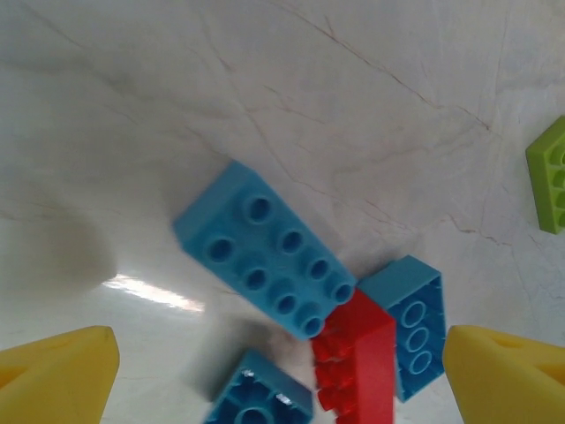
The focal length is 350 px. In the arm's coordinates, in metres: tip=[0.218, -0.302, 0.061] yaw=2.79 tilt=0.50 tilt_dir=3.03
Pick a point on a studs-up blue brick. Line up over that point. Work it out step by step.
Studs-up blue brick: at (269, 252)
Spot straight below the gripper: (245, 299)
Gap right in the image ~ 0.008 m
Gap up in the image ~ 0.015 m
Image right, in the arm's axes = (cos(yaw), sin(yaw)) = (cos(2.79), sin(2.79)) = (-0.939, 0.344)
Image up, in the arm's axes = (-sin(yaw), cos(yaw)) = (-0.344, -0.939)
Move = gap right * image right + gap up * image up = 0.008 * (-0.939, 0.344) + 0.015 * (-0.344, -0.939) = (-0.013, -0.011) m
Target = tip + move = (0.218, -0.302) + (-0.013, -0.011) = (0.205, -0.313) m
Length of the move = sqrt((-0.013)**2 + (-0.011)**2) = 0.017 m
Lined up already (within 0.02 m)? 0.017 < 0.02, so yes
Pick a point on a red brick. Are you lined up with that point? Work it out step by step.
Red brick: at (362, 362)
Spot straight below the gripper: (245, 299)
Gap right in the image ~ 0.041 m
Gap up in the image ~ -0.032 m
Image right, in the arm's axes = (cos(yaw), sin(yaw)) = (cos(2.79), sin(2.79)) = (-0.939, 0.344)
Image up, in the arm's axes = (-sin(yaw), cos(yaw)) = (-0.344, -0.939)
Move = gap right * image right + gap up * image up = 0.041 * (-0.939, 0.344) + (-0.032) * (-0.344, -0.939) = (-0.027, 0.044) m
Target = tip + move = (0.218, -0.302) + (-0.027, 0.044) = (0.191, -0.258) m
Length of the move = sqrt((-0.027)**2 + 0.044**2) = 0.052 m
Lined up (within 0.02 m)? 0.052 >= 0.02, so no
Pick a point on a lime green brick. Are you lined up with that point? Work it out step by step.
Lime green brick: at (552, 177)
Spot straight below the gripper: (245, 299)
Gap right in the image ~ 0.179 m
Gap up in the image ~ 0.020 m
Image right, in the arm's axes = (cos(yaw), sin(yaw)) = (cos(2.79), sin(2.79)) = (-0.939, 0.344)
Image up, in the arm's axes = (-sin(yaw), cos(yaw)) = (-0.344, -0.939)
Move = gap right * image right + gap up * image up = 0.179 * (-0.939, 0.344) + 0.020 * (-0.344, -0.939) = (-0.175, 0.043) m
Target = tip + move = (0.218, -0.302) + (-0.175, 0.043) = (0.043, -0.259) m
Length of the move = sqrt((-0.175)**2 + 0.043**2) = 0.180 m
Lined up (within 0.02 m)? 0.180 >= 0.02, so no
